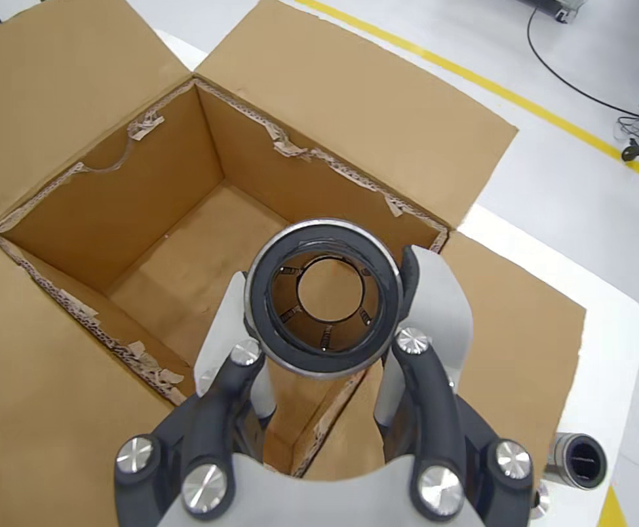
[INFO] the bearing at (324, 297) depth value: 0.386 meters
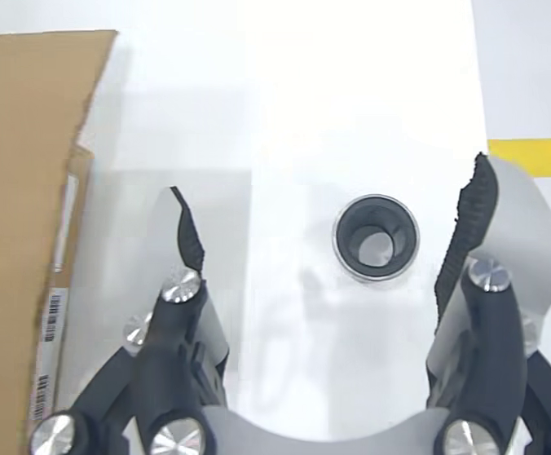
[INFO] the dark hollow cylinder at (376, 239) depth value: 0.291 meters
